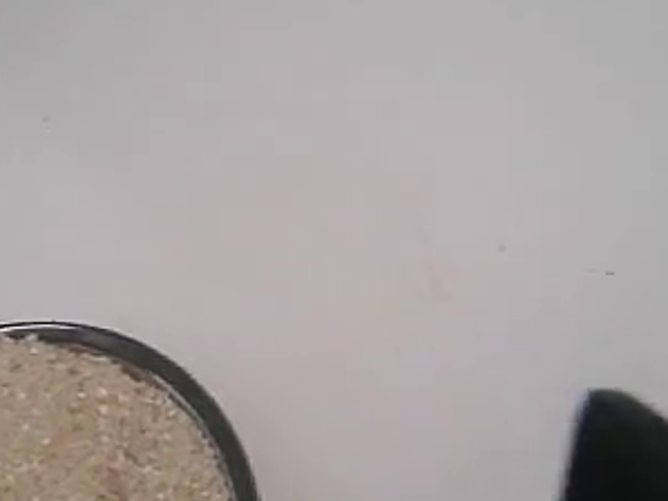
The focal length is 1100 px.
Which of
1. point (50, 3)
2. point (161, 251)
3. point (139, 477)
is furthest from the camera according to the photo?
point (50, 3)

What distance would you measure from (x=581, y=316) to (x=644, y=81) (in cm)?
11.9

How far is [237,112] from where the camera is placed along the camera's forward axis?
0.516 m

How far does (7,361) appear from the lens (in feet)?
1.337

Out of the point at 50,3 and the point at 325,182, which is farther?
the point at 50,3

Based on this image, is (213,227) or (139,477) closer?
(139,477)

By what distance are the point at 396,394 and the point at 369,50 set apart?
0.630 ft

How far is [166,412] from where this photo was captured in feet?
1.224

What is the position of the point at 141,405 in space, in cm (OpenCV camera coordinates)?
(-6.7, 5.4, 37.9)

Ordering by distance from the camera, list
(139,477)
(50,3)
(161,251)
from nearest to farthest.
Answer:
(139,477) → (161,251) → (50,3)

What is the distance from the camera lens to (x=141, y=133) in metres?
0.525

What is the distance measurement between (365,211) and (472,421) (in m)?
0.111

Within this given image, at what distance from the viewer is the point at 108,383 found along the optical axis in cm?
38.9

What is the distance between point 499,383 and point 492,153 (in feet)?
0.364

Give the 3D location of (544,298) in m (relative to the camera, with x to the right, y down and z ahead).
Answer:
(0.075, 0.017, 0.405)

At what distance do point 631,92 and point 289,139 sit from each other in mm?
146

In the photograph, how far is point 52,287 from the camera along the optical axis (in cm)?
47.5

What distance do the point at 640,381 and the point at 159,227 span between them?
214 millimetres

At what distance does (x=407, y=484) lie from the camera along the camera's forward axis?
0.372 m

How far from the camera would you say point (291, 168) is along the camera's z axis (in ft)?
1.584

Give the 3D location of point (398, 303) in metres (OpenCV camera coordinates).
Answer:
(0.024, 0.020, 0.420)

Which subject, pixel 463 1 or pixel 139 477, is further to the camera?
pixel 463 1

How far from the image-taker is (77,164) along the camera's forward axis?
0.524m
